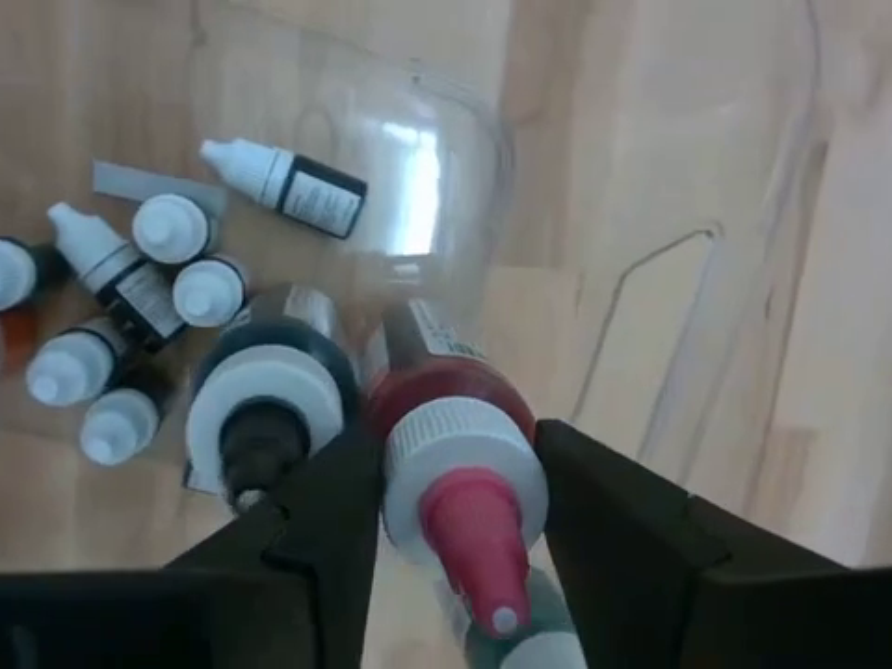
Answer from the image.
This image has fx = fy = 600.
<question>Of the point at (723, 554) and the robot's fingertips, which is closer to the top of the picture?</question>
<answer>The robot's fingertips.</answer>
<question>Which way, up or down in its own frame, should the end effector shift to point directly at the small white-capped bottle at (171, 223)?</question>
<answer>Up.</answer>
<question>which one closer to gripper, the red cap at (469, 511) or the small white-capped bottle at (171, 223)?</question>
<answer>The red cap.</answer>
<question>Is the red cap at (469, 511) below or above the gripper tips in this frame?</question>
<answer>Below.</answer>
